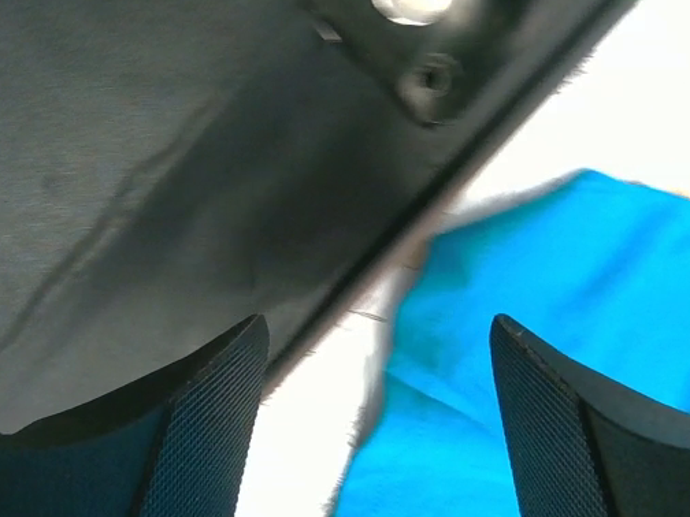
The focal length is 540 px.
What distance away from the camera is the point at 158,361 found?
6.52 inches

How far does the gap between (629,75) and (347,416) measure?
14.3 cm

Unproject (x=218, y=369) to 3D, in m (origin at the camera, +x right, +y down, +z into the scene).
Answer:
(-0.025, 0.022, 0.108)

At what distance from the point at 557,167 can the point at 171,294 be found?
0.410 feet

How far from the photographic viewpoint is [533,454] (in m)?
0.105

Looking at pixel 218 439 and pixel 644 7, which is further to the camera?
pixel 644 7

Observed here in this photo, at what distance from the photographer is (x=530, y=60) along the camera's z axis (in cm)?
16.0

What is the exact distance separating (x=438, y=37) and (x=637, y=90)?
0.228ft

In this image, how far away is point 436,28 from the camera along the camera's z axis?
0.146 m

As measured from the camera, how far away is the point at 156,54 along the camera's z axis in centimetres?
14.1

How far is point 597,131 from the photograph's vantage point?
0.166 metres

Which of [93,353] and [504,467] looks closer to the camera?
[93,353]

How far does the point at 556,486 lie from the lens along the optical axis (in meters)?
0.091

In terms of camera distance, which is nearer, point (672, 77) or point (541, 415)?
point (541, 415)

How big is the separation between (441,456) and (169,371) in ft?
0.382

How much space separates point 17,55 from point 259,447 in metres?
0.131

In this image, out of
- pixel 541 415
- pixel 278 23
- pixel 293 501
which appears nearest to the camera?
pixel 541 415

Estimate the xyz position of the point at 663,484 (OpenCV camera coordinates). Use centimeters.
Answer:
(3.4, 2.4, 5.5)

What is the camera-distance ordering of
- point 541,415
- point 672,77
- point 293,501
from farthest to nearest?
point 293,501 > point 672,77 > point 541,415

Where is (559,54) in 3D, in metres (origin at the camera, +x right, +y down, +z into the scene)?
(0.066, -0.063, 0.161)

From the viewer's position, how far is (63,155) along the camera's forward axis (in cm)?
14.5

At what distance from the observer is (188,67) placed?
0.471ft

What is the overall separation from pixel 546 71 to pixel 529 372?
0.101 meters
